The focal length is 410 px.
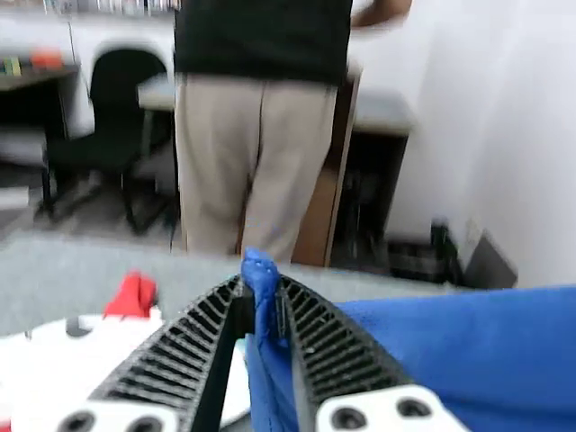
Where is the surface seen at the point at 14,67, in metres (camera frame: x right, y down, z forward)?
(-1.184, -0.642, 1.843)

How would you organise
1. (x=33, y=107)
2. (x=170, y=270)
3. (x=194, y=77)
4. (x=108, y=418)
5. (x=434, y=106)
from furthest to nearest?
1. (x=33, y=107)
2. (x=434, y=106)
3. (x=194, y=77)
4. (x=170, y=270)
5. (x=108, y=418)

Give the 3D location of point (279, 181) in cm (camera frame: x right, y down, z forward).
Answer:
(0.3, -6.4, 88.8)

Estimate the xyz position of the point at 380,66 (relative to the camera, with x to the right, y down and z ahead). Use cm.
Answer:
(39.8, -56.3, 160.2)

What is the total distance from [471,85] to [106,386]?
169.8cm

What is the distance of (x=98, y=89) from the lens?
2.014 m

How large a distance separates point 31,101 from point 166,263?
1.939m

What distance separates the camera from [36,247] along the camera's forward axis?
0.677 metres

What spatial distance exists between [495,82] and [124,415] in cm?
171.1

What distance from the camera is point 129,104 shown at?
2038 millimetres

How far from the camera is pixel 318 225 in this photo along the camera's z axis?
1259 millimetres

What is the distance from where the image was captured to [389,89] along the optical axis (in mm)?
1628

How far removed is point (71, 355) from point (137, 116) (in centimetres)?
178.3

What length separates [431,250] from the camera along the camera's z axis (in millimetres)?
1803

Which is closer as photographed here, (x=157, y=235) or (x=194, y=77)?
(x=194, y=77)

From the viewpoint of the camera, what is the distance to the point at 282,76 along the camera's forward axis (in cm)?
78.2

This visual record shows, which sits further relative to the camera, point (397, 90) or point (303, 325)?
point (397, 90)

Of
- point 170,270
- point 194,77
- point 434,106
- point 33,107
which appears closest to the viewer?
point 170,270

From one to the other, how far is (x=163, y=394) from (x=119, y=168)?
5.538ft

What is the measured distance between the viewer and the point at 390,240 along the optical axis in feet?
6.146

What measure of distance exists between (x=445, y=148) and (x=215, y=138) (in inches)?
44.98

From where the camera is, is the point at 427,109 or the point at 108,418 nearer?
the point at 108,418

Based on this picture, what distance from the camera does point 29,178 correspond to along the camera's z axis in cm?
232.9
